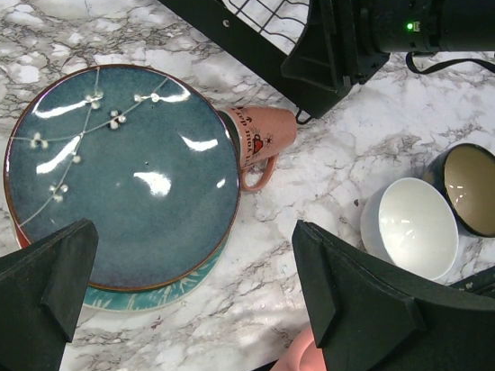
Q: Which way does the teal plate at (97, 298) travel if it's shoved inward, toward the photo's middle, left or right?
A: Right.
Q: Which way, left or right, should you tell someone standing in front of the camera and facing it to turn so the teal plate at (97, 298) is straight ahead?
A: Right.
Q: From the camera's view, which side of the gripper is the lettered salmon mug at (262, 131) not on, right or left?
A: Left.
